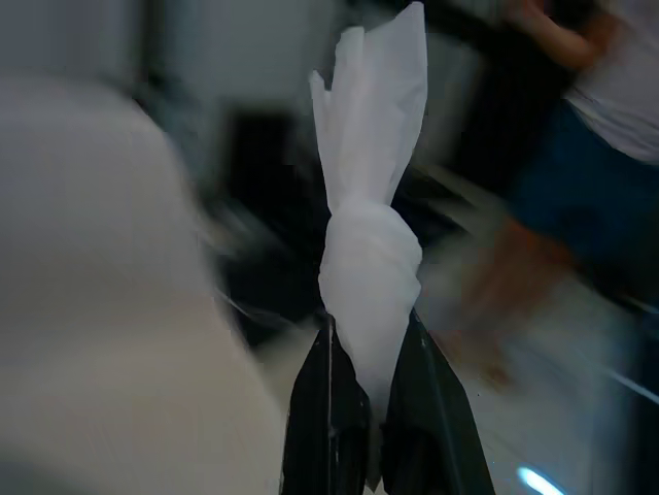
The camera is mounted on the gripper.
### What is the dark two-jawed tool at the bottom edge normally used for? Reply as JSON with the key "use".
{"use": "gripping and holding objects"}

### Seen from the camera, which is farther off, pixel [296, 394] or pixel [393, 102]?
pixel [393, 102]

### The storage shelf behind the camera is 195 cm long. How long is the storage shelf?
195 cm

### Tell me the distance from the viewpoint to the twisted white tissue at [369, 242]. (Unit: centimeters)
around 8.2 centimeters

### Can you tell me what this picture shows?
A black gripper holds up a knotted or twisted piece of thin white material in a dim, blurry room, with a pale rounded surface on the left and a person in blue shorts on the right.

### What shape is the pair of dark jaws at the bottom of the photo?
Tapered, narrowing towards the tips

